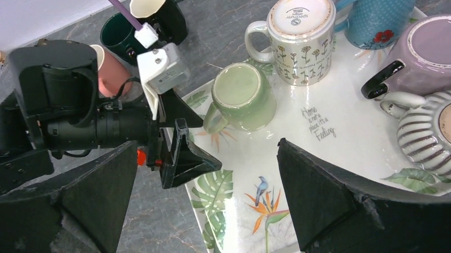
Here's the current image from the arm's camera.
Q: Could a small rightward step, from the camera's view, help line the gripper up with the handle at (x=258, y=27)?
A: yes
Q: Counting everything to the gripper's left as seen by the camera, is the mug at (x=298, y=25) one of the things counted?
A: no
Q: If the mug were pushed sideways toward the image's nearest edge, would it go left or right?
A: right
